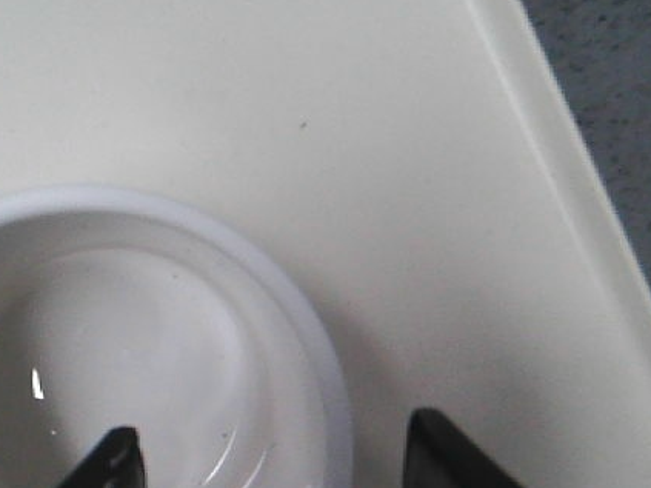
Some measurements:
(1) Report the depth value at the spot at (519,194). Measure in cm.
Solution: 24.2
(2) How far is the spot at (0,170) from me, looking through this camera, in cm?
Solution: 20.6
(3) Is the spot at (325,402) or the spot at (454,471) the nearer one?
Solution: spot at (454,471)
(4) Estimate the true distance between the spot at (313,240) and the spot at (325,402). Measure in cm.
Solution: 9.4
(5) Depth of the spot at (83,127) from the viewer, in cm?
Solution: 21.2
